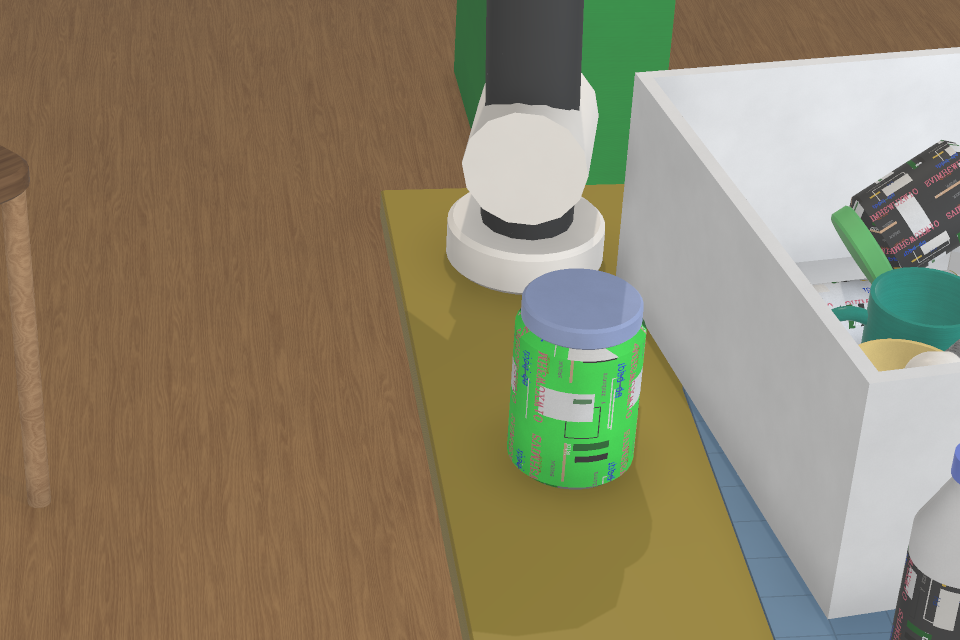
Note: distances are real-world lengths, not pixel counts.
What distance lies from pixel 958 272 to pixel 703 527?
1.104 ft

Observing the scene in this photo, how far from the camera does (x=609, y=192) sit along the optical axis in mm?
1677

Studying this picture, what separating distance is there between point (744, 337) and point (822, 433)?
12.2cm

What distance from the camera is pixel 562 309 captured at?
129.0 centimetres

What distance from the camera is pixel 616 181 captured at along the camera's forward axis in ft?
9.600

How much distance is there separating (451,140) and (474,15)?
0.680ft

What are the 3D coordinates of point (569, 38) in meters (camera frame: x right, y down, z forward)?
(0.063, -0.198, 1.460)

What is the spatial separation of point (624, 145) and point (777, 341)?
1650mm

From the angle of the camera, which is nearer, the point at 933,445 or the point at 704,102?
the point at 933,445

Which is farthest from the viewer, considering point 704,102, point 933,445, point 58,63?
point 58,63

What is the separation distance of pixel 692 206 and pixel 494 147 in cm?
17.1

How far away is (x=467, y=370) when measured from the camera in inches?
57.04

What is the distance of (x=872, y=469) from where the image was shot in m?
1.180

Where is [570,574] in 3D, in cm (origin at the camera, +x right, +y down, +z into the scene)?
(5.5, 15.5, 126.5)

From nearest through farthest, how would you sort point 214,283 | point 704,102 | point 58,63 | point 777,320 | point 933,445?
point 933,445, point 777,320, point 704,102, point 214,283, point 58,63

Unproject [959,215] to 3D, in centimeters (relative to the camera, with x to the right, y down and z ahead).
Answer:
(32.5, -7.1, 140.5)

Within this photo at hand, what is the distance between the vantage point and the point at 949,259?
5.026 ft

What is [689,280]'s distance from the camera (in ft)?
4.610

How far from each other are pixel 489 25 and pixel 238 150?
1881mm

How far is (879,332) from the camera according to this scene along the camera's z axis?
4.416 ft

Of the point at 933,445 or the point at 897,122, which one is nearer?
the point at 933,445

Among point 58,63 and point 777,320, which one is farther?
point 58,63

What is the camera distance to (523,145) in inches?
58.21
